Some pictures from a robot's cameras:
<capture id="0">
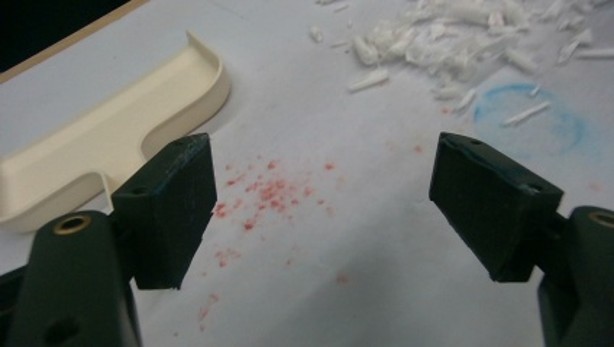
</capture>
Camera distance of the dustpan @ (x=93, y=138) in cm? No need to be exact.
23
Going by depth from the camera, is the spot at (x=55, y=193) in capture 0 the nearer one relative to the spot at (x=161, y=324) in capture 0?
no
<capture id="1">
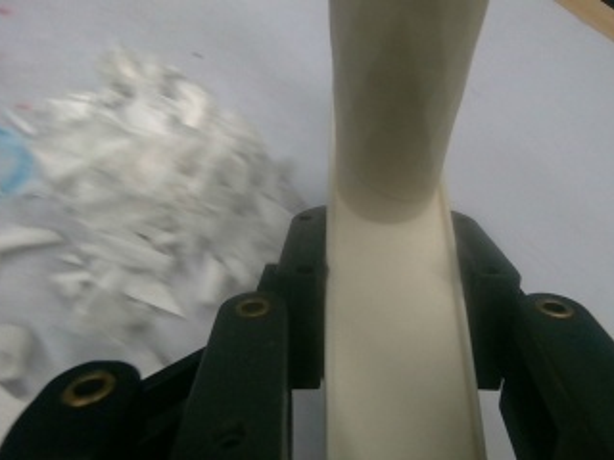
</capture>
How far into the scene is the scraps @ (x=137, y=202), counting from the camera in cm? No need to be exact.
18
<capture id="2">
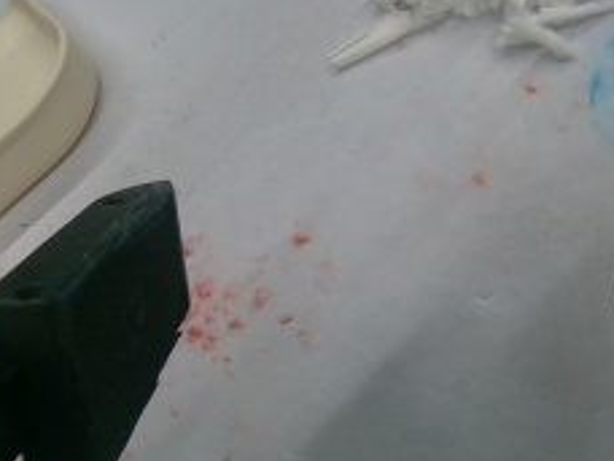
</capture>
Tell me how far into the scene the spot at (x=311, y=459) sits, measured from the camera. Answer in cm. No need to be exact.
12
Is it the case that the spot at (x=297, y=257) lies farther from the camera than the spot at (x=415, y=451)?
yes
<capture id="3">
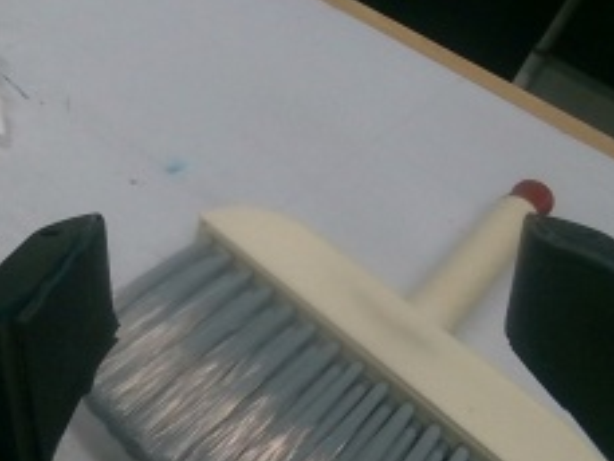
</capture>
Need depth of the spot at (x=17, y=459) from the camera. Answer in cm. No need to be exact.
6
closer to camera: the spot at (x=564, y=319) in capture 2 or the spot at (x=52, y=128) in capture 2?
spot at (x=564, y=319) in capture 2
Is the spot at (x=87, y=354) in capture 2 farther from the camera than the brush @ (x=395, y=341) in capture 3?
no
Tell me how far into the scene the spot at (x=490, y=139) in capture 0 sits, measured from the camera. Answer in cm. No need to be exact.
15
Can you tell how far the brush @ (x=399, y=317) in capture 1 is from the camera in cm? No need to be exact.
8
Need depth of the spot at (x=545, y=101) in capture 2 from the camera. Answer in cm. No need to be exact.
14
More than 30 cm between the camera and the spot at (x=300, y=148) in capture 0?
no
